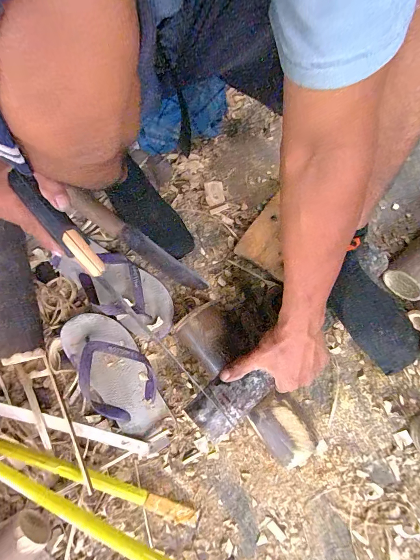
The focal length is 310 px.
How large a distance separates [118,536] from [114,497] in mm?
53

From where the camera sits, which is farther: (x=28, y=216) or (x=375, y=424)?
(x=375, y=424)

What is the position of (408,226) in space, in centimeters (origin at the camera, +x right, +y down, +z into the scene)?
(37.6, -10.1, 58.7)

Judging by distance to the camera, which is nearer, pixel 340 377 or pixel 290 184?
pixel 290 184

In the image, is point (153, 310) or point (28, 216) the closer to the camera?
point (28, 216)

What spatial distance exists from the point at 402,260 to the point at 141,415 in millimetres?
518

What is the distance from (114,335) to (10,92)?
430mm

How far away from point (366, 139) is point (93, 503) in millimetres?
622

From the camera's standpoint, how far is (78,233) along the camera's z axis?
13.98 inches

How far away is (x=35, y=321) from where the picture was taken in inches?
20.87

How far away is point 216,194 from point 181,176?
0.276 ft

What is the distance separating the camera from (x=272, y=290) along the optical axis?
1.827 ft

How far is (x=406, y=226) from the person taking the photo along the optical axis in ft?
1.93

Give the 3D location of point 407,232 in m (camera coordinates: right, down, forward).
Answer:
(0.371, -0.089, 0.582)

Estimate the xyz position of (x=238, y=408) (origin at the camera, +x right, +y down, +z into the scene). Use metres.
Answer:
(0.040, 0.179, 0.433)

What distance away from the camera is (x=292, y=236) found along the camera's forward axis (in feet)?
1.11

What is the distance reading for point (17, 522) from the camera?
44.1 cm

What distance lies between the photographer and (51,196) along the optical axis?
33.5 centimetres

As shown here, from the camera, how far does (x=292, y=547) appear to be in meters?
0.48

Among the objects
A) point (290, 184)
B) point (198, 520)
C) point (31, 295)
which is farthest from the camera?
point (31, 295)

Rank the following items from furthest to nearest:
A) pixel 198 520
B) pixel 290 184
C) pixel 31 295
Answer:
pixel 31 295, pixel 198 520, pixel 290 184

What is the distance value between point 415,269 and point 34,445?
2.269ft

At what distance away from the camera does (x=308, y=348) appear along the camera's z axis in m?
0.42
